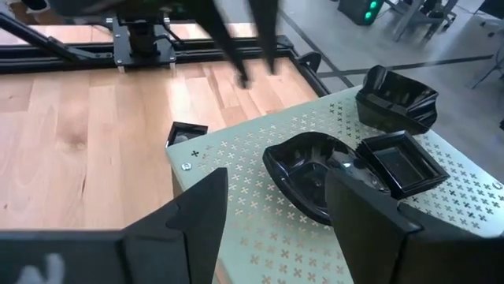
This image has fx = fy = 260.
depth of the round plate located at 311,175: 237 millimeters
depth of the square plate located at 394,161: 261 millimeters
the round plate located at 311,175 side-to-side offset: right 45 millimeters
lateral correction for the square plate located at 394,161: right
